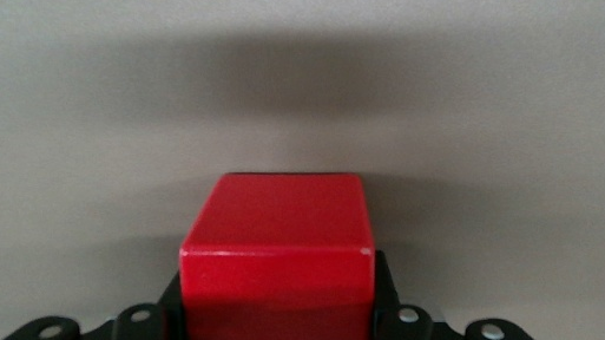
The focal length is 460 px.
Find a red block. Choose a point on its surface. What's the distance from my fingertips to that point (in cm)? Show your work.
Where the fingertips would meet: pixel (286, 274), depth ~ 16.4 cm
Red block: pixel (278, 249), depth ~ 11.7 cm
Forward = object depth - fingertip depth = 11.7 - 16.4 = -4.7 cm
Right of the fingertips ~ 0.1 cm
Down from the fingertips ~ -2.4 cm
Straight-line distance = sqrt(forward**2 + right**2 + down**2) = sqrt((-4.7)**2 + 0.1**2 + (-2.4)**2) = 5.3 cm
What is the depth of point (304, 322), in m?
0.121
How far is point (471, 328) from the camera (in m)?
0.109
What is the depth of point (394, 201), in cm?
16.2
